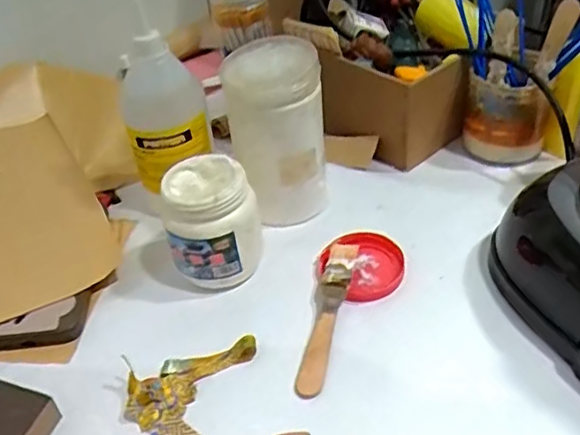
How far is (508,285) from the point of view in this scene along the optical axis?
47.4 centimetres

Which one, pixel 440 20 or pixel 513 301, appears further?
pixel 440 20

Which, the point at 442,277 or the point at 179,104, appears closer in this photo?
the point at 442,277

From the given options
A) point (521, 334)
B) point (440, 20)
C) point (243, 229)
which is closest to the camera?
point (521, 334)

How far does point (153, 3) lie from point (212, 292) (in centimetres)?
25.5

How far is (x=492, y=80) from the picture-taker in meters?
0.595

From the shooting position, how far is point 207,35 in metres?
0.783

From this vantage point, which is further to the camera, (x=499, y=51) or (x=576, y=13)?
(x=499, y=51)

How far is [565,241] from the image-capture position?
45.0 centimetres

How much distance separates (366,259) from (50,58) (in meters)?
0.330

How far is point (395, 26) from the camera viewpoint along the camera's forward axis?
2.356 feet

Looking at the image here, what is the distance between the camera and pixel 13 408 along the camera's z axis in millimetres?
416

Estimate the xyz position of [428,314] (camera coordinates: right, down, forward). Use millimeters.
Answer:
(108, 75, 469)

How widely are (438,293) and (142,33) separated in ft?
1.088

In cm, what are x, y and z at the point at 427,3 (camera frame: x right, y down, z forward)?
(15.0, -23.3, 65.6)

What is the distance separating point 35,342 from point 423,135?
0.401 m

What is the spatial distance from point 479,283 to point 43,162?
1.501 ft

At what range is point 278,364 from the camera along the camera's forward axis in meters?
0.449

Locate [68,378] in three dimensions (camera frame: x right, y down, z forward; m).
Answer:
(-0.168, 0.122, 0.458)

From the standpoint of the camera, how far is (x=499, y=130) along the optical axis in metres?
0.585

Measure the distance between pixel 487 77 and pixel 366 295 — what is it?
0.863 feet

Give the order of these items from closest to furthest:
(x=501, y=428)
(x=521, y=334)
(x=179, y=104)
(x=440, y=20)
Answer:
(x=501, y=428) → (x=521, y=334) → (x=179, y=104) → (x=440, y=20)

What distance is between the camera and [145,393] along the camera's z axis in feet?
1.398
